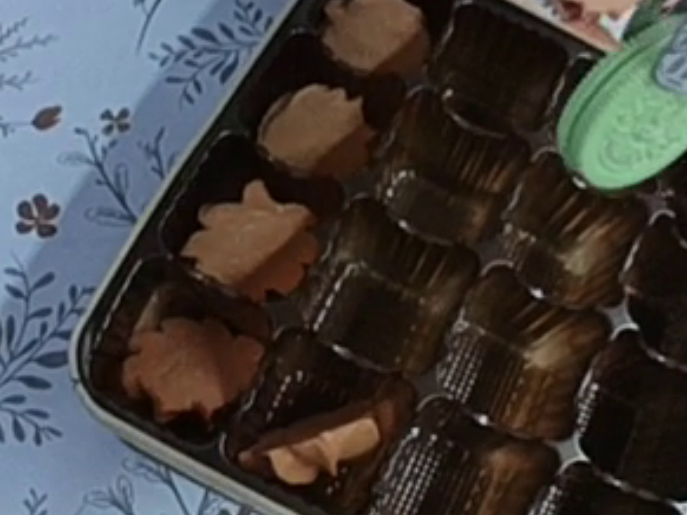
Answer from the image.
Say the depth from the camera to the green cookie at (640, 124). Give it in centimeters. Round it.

It's roughly 15 centimeters from the lens.

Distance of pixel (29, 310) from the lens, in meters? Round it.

Approximately 0.26 meters.

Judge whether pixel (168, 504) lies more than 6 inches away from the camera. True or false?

True

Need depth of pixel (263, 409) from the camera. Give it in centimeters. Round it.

I'd estimate 22 centimeters.

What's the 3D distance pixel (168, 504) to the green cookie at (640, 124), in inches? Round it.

The distance is about 7 inches.

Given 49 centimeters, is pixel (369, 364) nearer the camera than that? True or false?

True

